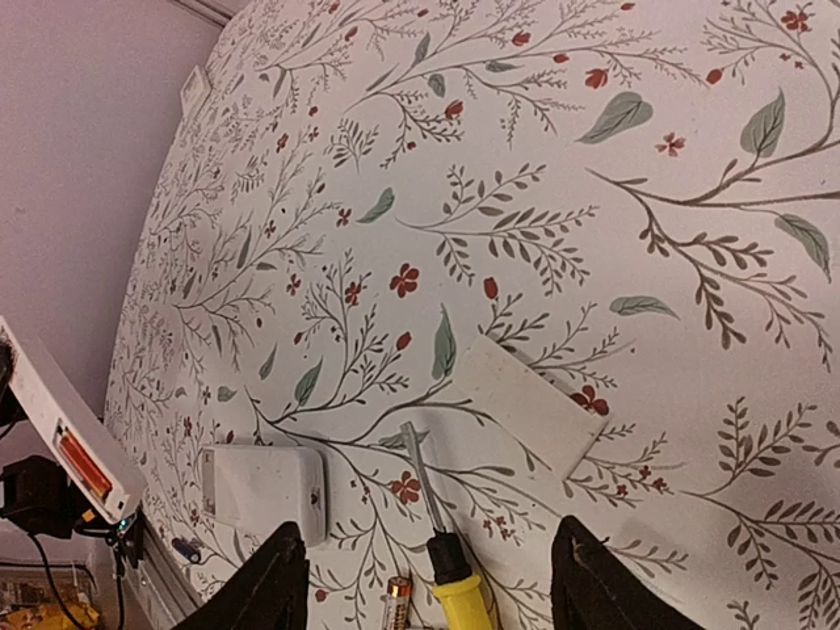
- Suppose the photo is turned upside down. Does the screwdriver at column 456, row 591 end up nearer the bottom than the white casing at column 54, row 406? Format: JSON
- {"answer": "no"}
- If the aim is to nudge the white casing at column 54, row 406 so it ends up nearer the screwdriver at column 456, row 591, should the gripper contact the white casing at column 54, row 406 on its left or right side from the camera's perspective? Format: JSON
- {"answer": "left"}
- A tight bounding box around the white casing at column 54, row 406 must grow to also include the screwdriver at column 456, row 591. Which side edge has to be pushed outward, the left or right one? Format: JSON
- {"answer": "right"}
